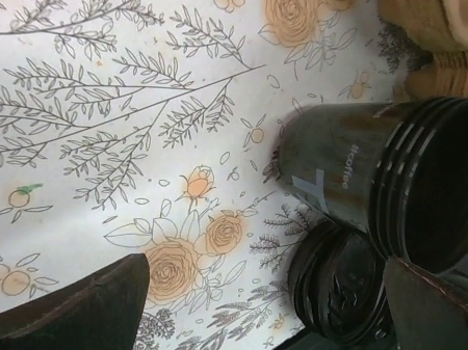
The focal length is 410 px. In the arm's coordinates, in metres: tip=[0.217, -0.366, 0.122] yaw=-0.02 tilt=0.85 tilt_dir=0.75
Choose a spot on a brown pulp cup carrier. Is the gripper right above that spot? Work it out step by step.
Brown pulp cup carrier: pixel (452, 7)
Going straight down, the gripper lands at: (153, 202)
Offset right in the image ≈ 0.142 m
Offset up in the image ≈ 0.101 m
Image right, in the arm's axes = (cos(yaw), sin(yaw)) = (cos(-0.02), sin(-0.02)) = (1.000, -0.020)
Image up, in the arm's axes = (-sin(yaw), cos(yaw)) = (0.020, 1.000)
Move = offset right × image right + offset up × image up = 0.142 × (1.000, -0.020) + 0.101 × (0.020, 1.000) = (0.144, 0.098) m
Target = tip + move = (0.217, -0.366) + (0.144, 0.098) = (0.361, -0.268) m
Length of the move = √(0.144² + 0.098²) = 0.174 m
Lined up (within 0.02 m)? 0.174 ≥ 0.02, so no
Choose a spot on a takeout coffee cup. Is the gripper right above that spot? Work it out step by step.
Takeout coffee cup: pixel (409, 171)
Going straight down, the gripper lands at: (153, 202)
Offset right in the image ≈ 0.064 m
Offset up in the image ≈ 0.028 m
Image right, in the arm's axes = (cos(yaw), sin(yaw)) = (cos(-0.02), sin(-0.02)) = (1.000, -0.020)
Image up, in the arm's axes = (-sin(yaw), cos(yaw)) = (0.020, 1.000)
Move = offset right × image right + offset up × image up = 0.064 × (1.000, -0.020) + 0.028 × (0.020, 1.000) = (0.065, 0.027) m
Target = tip + move = (0.217, -0.366) + (0.065, 0.027) = (0.282, -0.339) m
Length of the move = √(0.065² + 0.027²) = 0.070 m
Lined up (within 0.02 m)? 0.070 ≥ 0.02, so no
